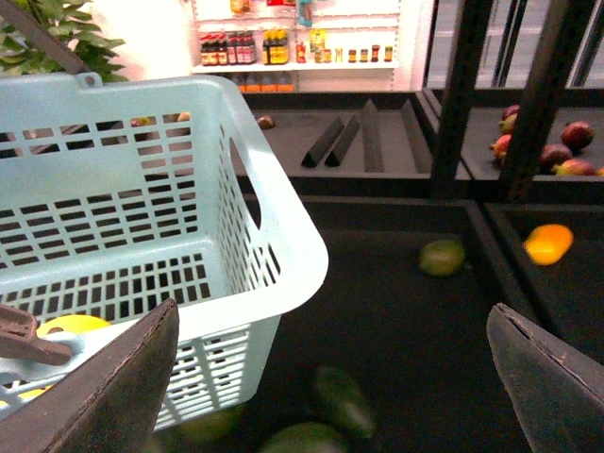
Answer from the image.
- If the robot pushed the orange fruit near <547, 242> sideways toward the green fruit near <442, 258>, would it push to the right or left, as seen by the camera? Answer in JSON.
- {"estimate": "left"}
- Approaching the orange fruit near <547, 242> to sweep it over to the green fruit near <442, 258>: come at it from the left or right, in camera terms? Answer in JSON.
- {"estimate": "right"}
